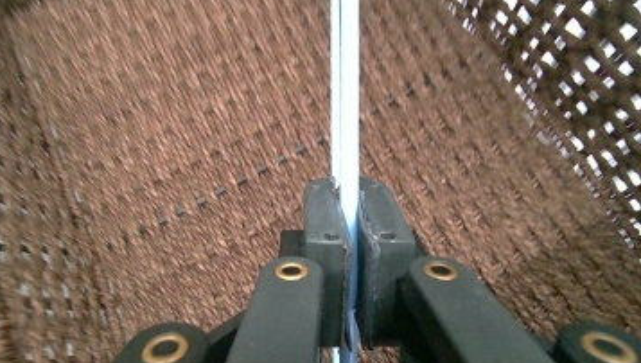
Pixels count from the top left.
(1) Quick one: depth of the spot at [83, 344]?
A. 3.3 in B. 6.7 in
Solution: B. 6.7 in
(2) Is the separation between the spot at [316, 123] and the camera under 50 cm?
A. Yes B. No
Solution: A. Yes
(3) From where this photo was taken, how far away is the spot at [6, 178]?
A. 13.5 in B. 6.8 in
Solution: B. 6.8 in
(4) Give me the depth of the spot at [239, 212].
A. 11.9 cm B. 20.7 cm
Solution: B. 20.7 cm
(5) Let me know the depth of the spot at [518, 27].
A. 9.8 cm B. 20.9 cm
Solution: B. 20.9 cm
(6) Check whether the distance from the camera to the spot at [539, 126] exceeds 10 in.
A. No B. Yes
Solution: A. No
